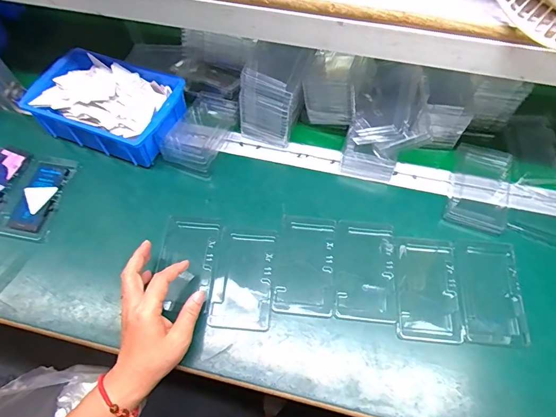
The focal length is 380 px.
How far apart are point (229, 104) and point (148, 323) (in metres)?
0.341

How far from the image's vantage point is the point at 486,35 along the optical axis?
36.2 cm

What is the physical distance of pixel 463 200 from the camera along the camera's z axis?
0.510 metres

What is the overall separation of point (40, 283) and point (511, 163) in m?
0.662

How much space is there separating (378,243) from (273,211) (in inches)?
5.70

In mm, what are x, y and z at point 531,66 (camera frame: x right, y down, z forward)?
(255, -143, 379)

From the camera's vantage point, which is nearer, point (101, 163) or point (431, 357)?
point (431, 357)

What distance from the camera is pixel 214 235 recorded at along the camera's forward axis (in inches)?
19.52

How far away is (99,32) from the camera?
28.62 inches

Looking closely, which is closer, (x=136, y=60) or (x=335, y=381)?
(x=335, y=381)

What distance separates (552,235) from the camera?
495mm

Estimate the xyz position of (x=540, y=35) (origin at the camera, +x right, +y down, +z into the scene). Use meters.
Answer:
(0.238, -0.157, 0.341)

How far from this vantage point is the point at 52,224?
51.5 centimetres

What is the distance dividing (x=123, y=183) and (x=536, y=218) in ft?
1.875

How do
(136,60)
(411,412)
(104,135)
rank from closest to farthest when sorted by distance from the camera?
1. (411,412)
2. (104,135)
3. (136,60)

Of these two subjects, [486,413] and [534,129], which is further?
[534,129]

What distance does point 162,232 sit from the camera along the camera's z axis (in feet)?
1.647

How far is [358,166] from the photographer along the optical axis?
1.768 ft

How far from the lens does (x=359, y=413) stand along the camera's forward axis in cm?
41.0

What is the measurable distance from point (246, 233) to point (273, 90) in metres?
0.197

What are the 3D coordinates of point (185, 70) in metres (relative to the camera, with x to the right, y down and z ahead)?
(-0.151, -0.225, 0.612)

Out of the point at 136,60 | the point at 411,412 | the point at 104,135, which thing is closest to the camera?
the point at 411,412

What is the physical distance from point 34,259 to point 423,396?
0.508 m
